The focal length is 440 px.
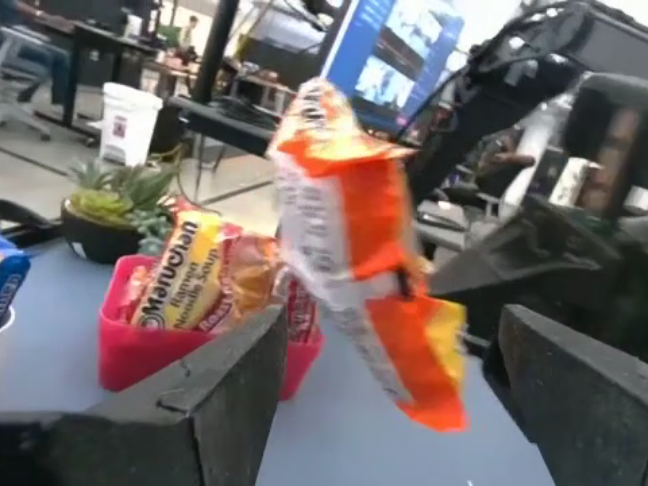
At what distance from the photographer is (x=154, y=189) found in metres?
0.560

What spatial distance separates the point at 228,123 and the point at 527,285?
97.3cm

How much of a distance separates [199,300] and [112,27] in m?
4.528

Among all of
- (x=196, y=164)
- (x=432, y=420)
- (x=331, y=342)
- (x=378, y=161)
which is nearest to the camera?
(x=378, y=161)

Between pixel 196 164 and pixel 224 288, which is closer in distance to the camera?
pixel 224 288

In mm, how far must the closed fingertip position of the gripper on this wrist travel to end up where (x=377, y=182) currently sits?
38

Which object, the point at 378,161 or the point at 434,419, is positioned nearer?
the point at 378,161

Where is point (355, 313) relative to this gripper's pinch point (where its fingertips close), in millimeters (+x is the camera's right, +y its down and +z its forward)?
(-8, 2, 27)

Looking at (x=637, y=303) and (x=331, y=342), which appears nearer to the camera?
(x=637, y=303)

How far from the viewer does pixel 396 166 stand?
4.70 inches

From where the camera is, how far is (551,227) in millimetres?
192

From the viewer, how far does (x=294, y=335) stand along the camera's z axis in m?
0.399

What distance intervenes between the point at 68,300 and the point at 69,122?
4.299 meters

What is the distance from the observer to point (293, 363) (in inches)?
15.36

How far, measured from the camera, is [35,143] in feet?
11.851

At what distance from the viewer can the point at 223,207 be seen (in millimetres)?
3589

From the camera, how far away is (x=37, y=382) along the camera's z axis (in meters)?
0.346

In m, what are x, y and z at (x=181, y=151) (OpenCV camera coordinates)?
(-1.390, -0.894, 4.408)

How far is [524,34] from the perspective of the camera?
35.8cm

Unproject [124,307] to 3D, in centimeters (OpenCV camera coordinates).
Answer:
(-16.0, 5.2, 36.5)

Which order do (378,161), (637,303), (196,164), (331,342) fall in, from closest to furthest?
(378,161) < (637,303) < (331,342) < (196,164)

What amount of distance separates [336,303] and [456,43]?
1.415 meters

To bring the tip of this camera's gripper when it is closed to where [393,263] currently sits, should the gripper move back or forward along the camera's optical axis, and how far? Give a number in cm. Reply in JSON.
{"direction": "forward", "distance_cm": 2.0}

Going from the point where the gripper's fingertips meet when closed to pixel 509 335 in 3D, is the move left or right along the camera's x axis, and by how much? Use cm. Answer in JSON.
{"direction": "right", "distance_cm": 2.5}

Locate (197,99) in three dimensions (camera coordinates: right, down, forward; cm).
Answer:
(-31.9, -36.6, 114.0)

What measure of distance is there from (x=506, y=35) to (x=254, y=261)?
0.968ft

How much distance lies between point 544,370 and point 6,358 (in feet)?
1.346
